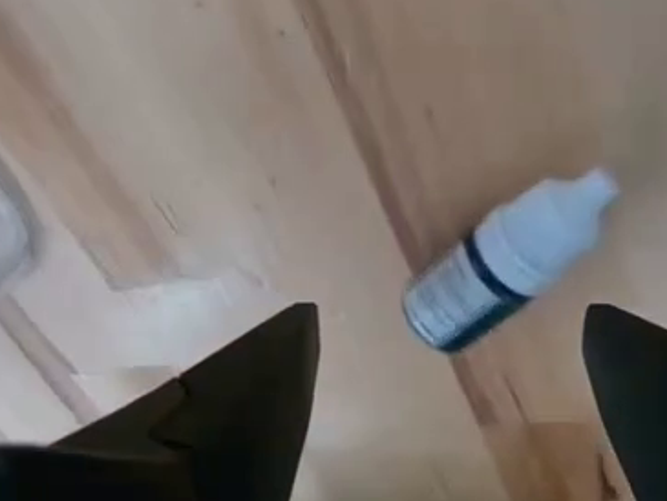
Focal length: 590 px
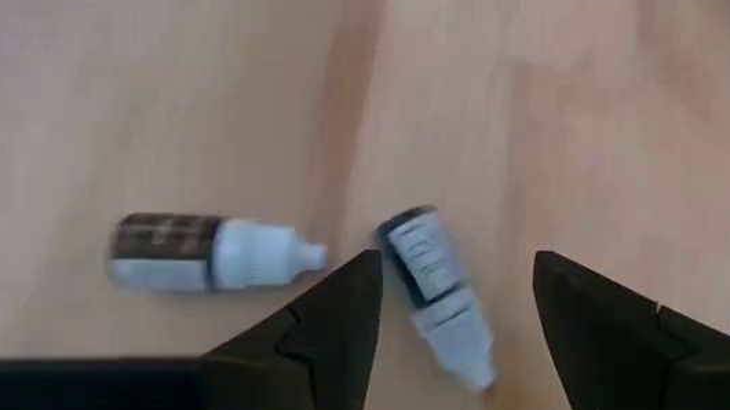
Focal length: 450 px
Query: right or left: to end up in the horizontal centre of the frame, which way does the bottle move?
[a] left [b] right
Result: b
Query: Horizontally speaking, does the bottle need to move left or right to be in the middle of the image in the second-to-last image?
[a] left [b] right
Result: a
